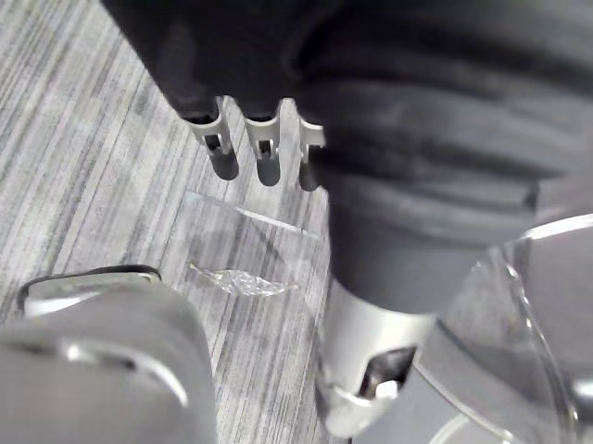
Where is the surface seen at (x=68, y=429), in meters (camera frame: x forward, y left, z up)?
(0.135, 0.115, -0.098)

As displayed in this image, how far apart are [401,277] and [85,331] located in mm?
226

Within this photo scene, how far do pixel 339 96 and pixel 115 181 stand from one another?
546 mm

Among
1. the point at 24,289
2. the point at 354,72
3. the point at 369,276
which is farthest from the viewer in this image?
the point at 24,289

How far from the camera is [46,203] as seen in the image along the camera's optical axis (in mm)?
445

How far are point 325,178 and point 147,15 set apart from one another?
2.09 inches

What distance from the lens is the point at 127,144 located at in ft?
1.623

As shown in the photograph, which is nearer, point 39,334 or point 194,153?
point 39,334

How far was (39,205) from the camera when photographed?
0.441 meters

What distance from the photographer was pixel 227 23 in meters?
0.057

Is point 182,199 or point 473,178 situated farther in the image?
point 182,199

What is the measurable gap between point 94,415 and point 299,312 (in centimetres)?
45.7

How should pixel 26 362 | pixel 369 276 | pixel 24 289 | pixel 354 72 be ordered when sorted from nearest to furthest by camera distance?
pixel 354 72 < pixel 369 276 < pixel 26 362 < pixel 24 289

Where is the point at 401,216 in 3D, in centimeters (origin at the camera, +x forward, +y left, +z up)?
(5.5, -2.0, 0.3)

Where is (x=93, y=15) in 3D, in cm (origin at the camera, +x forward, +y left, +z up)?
(49.4, 37.5, 38.5)

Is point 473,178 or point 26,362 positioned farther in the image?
point 26,362

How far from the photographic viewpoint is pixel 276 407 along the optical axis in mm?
550

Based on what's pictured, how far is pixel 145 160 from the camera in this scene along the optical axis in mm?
504

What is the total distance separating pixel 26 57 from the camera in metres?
0.449

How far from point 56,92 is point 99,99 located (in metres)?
0.062

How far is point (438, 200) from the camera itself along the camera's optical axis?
53 mm

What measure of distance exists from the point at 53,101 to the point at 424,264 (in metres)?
0.631

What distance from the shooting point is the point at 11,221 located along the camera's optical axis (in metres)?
0.425
